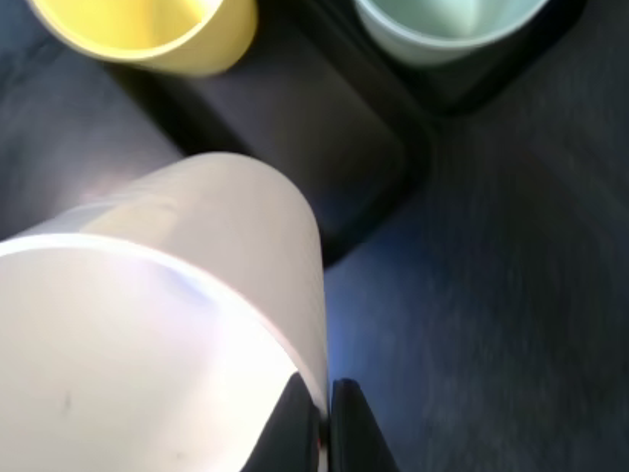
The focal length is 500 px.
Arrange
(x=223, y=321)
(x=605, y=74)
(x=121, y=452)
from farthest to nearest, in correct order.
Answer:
(x=605, y=74)
(x=223, y=321)
(x=121, y=452)

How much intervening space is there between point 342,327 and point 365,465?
7.65 inches

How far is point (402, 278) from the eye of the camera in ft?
0.838

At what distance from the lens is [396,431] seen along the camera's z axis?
0.874 feet

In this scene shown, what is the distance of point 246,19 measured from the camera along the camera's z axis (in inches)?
8.18

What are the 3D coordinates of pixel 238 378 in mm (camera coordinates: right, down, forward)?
(-19, 37, 130)

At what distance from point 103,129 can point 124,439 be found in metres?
0.188

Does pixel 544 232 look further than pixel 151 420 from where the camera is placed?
Yes

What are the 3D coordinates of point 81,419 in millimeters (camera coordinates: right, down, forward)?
(-50, 40, 109)

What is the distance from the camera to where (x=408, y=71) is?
241 millimetres

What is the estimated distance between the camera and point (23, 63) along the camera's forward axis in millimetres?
256

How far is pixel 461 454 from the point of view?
0.265m

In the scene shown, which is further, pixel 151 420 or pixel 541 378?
pixel 541 378

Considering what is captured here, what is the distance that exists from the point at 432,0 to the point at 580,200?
0.121m

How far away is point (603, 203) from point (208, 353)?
207 millimetres

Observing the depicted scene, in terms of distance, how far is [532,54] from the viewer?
23.6cm

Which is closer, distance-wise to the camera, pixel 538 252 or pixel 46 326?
pixel 46 326

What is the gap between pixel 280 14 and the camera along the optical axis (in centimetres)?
24.2

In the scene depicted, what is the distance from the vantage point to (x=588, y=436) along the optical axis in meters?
0.259

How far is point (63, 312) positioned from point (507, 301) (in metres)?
0.209

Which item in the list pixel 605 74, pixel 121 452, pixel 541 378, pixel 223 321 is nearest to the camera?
pixel 121 452

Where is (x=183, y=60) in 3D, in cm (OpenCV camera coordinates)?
(-4.9, -6.6, 18.7)

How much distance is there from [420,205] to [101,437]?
0.182 metres
